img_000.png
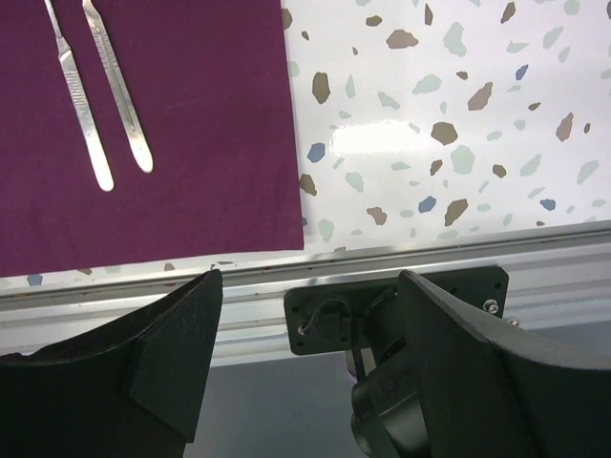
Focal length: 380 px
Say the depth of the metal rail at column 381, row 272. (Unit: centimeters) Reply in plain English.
Its depth is about 32.8 centimetres.
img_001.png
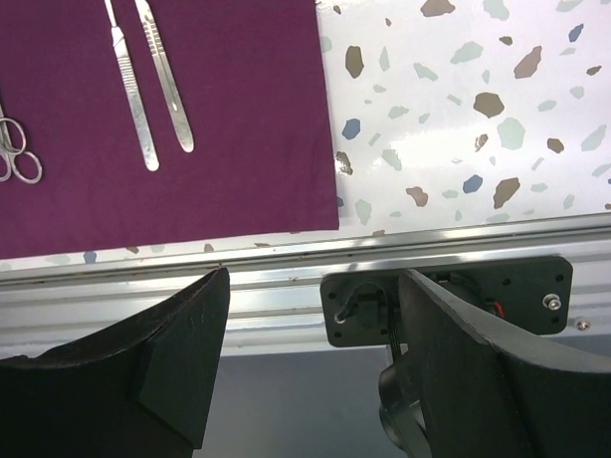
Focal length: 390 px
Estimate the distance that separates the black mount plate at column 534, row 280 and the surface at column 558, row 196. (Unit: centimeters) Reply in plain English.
I get 7.0 centimetres.
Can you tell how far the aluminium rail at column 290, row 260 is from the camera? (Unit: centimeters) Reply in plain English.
The aluminium rail at column 290, row 260 sits about 33.4 centimetres away.
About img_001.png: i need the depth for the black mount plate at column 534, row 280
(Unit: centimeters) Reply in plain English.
30.8 centimetres or so.
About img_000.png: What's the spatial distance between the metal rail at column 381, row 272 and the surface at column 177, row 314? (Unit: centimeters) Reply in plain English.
The distance is about 24.7 centimetres.
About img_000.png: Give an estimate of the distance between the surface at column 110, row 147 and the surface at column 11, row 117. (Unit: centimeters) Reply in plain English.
About 6.5 centimetres apart.
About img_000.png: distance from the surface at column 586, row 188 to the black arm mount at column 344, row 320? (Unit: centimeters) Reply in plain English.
My estimate is 23.2 centimetres.
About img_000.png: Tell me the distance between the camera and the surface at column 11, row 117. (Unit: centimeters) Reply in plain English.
The depth is 25.0 centimetres.
